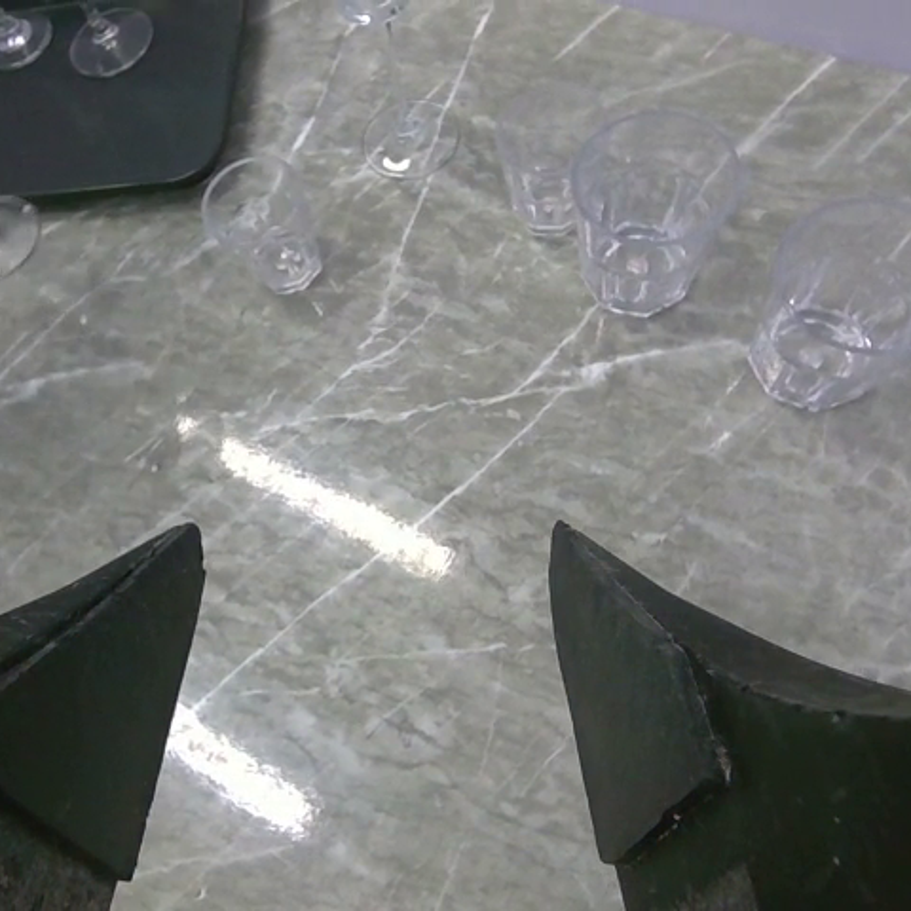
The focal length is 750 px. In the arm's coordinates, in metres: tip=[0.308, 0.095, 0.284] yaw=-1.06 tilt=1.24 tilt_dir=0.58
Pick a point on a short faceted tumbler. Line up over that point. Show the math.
Short faceted tumbler: pixel (873, 274)
Spot straight below the gripper: (492, 661)
Offset right in the image ≈ 0.228 m
Offset up in the image ≈ 0.212 m
Image right, in the arm's axes = (cos(yaw), sin(yaw)) = (cos(-1.06), sin(-1.06)) = (0.489, -0.872)
Image up, in the arm's axes = (-sin(yaw), cos(yaw)) = (0.872, 0.489)
Move = offset right × image right + offset up × image up = 0.228 × (0.489, -0.872) + 0.212 × (0.872, 0.489) = (0.296, -0.095) m
Goal = tip + move = (0.308, 0.095) + (0.296, -0.095) = (0.604, 0.000) m
Distance to move = √(0.296² + (-0.095)²) = 0.311 m
Lined up before the move (within 0.02 m)? 0.311 ≥ 0.02, so no
